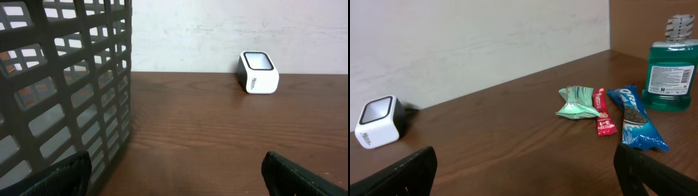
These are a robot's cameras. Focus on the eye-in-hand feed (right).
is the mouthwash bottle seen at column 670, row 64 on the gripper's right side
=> yes
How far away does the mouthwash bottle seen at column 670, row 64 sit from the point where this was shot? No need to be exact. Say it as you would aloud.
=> thirty-one centimetres
